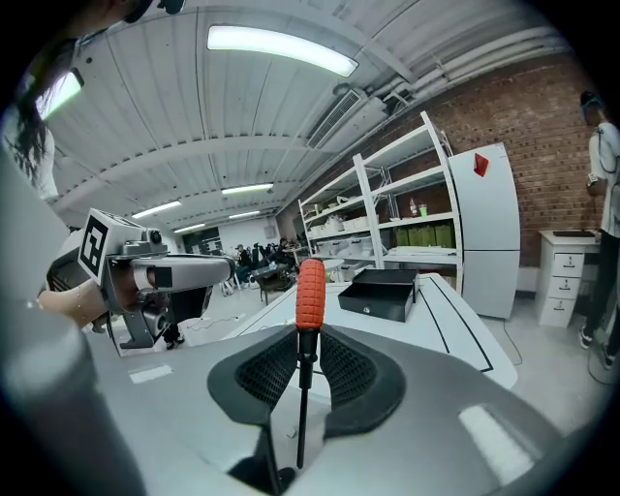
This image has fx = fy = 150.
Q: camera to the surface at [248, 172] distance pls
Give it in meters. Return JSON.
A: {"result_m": 3.2}
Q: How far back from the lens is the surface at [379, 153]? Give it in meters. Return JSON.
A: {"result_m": 1.4}
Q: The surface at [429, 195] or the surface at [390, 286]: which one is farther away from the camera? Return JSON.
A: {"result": "surface at [429, 195]"}
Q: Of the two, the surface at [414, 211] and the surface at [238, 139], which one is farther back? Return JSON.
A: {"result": "surface at [238, 139]"}
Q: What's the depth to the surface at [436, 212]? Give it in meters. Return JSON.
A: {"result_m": 1.5}
